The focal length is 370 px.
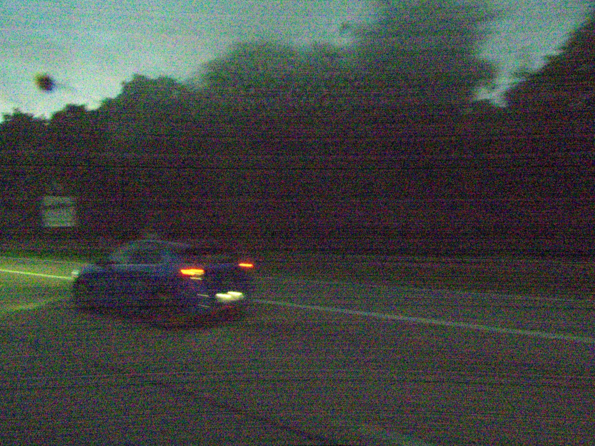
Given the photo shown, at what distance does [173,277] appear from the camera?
19.3ft

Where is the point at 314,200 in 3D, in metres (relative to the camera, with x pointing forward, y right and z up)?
(22.07, 1.05, 1.30)

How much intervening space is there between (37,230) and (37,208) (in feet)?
9.61

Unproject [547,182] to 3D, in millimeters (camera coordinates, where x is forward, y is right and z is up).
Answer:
(25901, 18485, 2883)

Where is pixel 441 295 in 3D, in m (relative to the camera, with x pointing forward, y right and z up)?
(8.90, 3.61, -1.75)

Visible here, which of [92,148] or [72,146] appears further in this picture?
[72,146]

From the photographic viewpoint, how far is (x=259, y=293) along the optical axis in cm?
552

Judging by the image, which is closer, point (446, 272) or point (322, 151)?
point (446, 272)

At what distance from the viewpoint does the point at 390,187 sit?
64.2 ft

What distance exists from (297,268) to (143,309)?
7529 millimetres

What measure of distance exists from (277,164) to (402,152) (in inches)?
315

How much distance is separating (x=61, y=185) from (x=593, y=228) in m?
51.2

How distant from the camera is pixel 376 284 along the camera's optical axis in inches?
430

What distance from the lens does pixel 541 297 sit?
8.43m

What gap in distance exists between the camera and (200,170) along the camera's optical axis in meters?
33.2

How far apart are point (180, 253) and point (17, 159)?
63.0 meters

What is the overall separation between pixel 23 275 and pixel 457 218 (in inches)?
936

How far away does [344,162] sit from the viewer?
20810 mm

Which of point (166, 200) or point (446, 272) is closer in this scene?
point (446, 272)

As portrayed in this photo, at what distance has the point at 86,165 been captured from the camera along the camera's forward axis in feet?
124

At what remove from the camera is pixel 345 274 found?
39.4 feet

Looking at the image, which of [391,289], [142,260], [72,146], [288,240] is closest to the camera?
[142,260]

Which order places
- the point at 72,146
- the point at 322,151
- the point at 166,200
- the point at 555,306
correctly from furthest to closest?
the point at 72,146 > the point at 166,200 > the point at 322,151 > the point at 555,306
